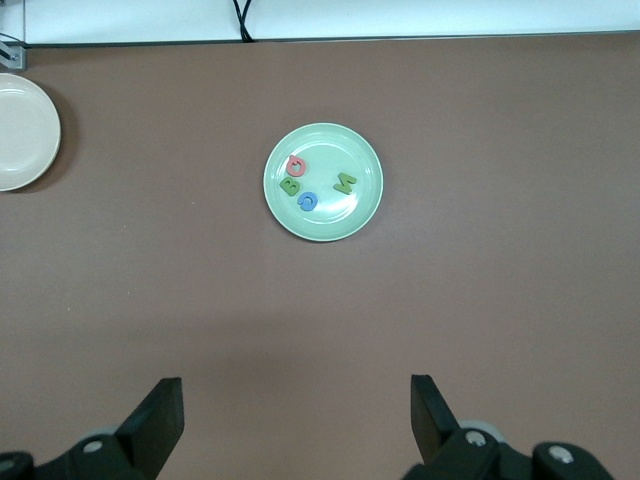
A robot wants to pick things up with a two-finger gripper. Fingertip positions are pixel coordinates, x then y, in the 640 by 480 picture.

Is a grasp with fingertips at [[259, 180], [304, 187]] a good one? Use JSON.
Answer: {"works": true}

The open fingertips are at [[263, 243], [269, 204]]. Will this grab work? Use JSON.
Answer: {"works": false, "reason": "finger_hits_object"}

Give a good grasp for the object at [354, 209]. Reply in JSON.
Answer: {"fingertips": [[333, 183], [386, 186]]}

